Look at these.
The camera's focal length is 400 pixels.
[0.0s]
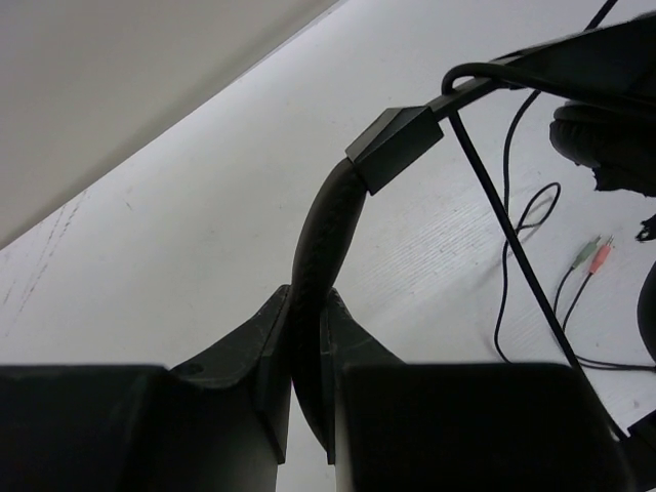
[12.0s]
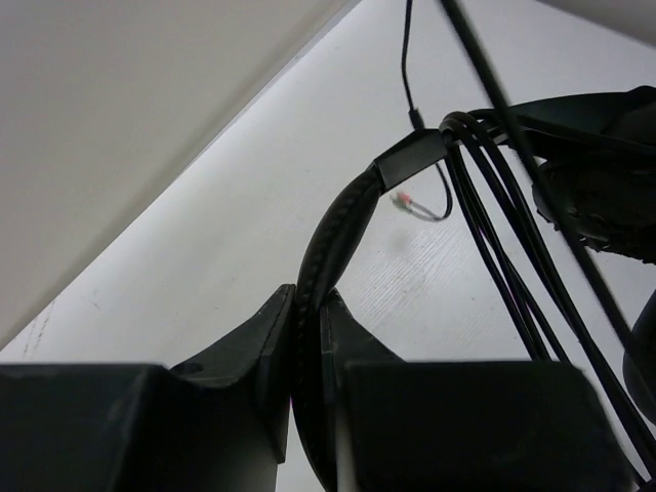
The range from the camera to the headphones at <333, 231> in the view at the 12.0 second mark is 4.8 in.
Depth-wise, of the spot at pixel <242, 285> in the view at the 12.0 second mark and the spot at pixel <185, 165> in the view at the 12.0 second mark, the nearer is the spot at pixel <242, 285> in the view at the 12.0 second mark.
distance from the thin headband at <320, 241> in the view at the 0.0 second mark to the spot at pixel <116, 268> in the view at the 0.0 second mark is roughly 19.7 in
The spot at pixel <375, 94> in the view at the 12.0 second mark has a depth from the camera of 24.5 in.
